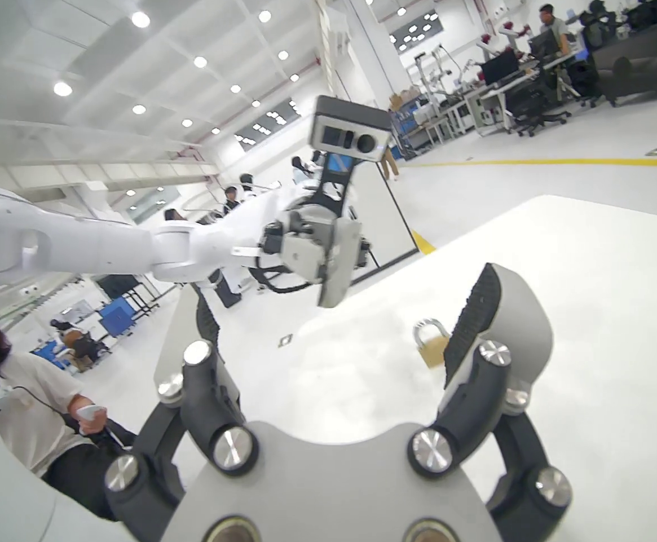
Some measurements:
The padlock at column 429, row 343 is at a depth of 33 centimeters.
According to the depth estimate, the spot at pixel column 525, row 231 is 46 centimeters from the camera.
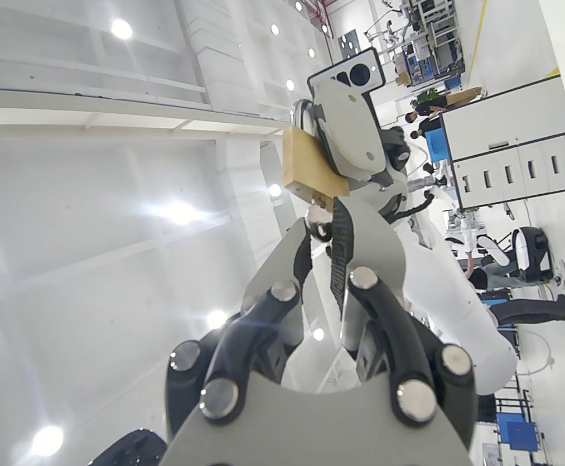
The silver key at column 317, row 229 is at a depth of 12 centimeters.
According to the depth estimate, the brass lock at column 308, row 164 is 13 centimeters from the camera.
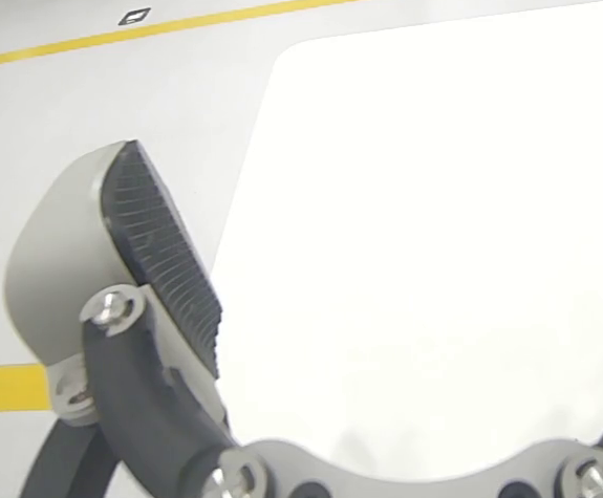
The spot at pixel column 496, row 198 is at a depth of 28 centimeters.
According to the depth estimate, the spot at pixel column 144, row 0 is 222 centimeters from the camera.
